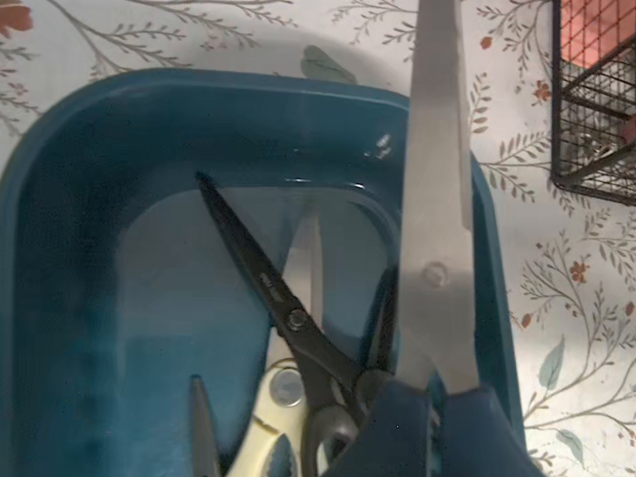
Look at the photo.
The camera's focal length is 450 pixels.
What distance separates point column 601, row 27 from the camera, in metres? Approximately 0.246 metres.
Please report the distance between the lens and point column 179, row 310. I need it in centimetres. Approximately 21.5 centimetres.
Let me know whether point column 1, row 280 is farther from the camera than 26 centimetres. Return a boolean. False
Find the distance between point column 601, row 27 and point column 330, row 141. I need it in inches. Approximately 7.2 inches.
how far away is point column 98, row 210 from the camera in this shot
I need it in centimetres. Approximately 20.4 centimetres.
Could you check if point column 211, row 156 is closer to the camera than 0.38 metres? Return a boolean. True
